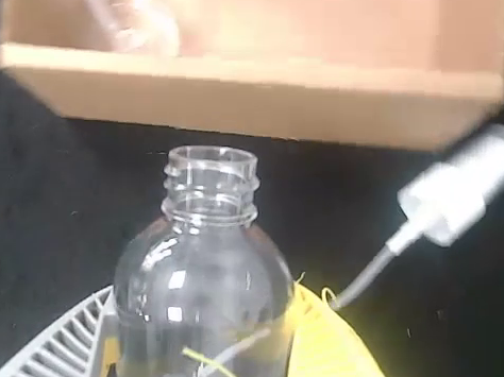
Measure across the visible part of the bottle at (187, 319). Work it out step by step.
Real span ~ 3.8 cm
Edge pixels: (118, 319), (287, 321)
Span in the image = sqrt((287 - 118)**2 + (321 - 319)**2) = 169 px
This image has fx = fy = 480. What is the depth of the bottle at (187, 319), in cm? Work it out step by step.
Distance from the camera = focal length * real span / span in the image = 480 * 3.8 / 169 = 10.8 cm
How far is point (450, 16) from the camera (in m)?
0.192
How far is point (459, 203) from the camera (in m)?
0.184
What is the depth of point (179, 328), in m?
0.100
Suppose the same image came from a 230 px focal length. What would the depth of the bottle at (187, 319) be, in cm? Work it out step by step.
Distance from the camera = focal length * real span / span in the image = 230 * 3.8 / 169 = 5.2 cm
